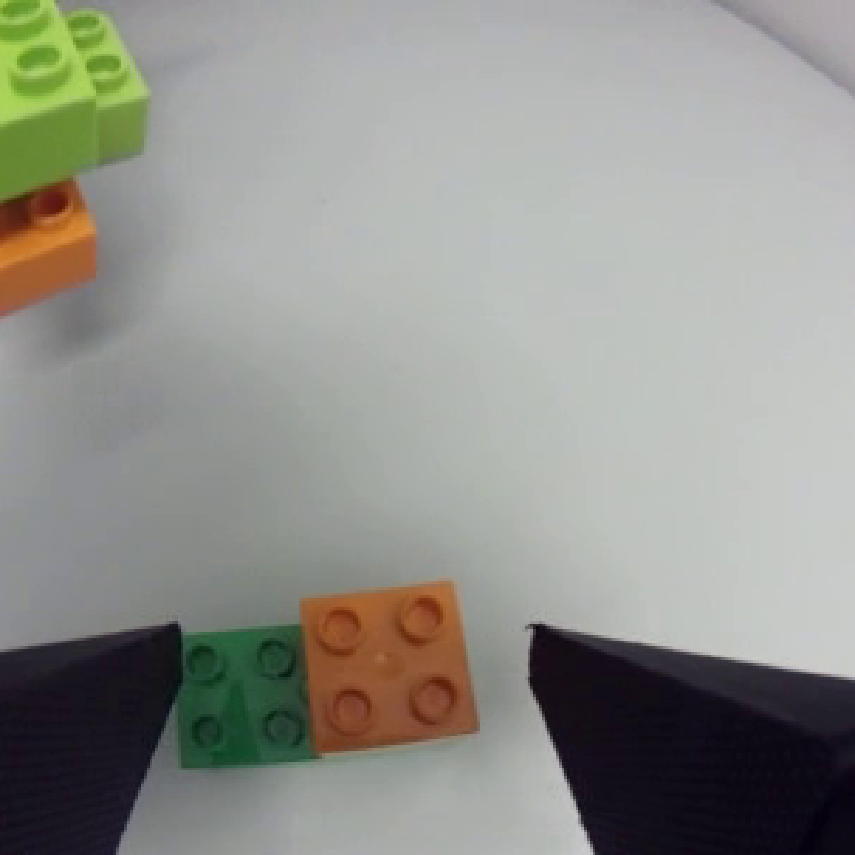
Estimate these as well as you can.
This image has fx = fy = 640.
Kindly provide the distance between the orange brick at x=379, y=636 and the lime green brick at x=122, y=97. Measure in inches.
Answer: About 4.5 inches.
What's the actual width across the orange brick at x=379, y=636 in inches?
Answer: About 1.2 inches.
